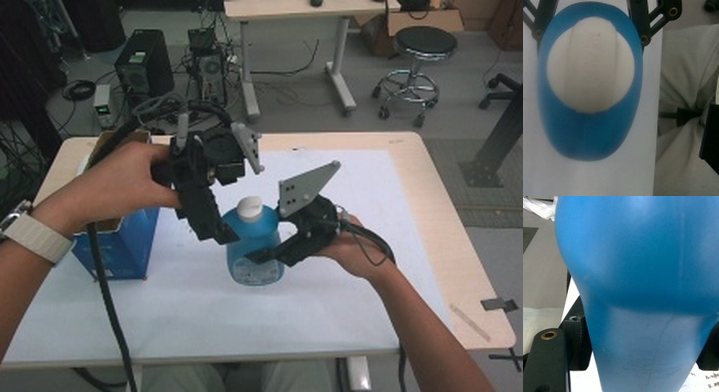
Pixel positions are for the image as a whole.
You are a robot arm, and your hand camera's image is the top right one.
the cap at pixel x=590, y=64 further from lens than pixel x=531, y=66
Nope.
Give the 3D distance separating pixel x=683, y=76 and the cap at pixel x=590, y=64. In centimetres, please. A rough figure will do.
It comes to 49cm.
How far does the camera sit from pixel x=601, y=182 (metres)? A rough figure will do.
I'd say 0.36m.
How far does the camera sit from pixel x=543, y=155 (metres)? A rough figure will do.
Roughly 0.35m.
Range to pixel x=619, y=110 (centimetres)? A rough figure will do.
That's 11cm.
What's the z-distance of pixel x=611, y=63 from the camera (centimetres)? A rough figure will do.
Depth: 8cm.
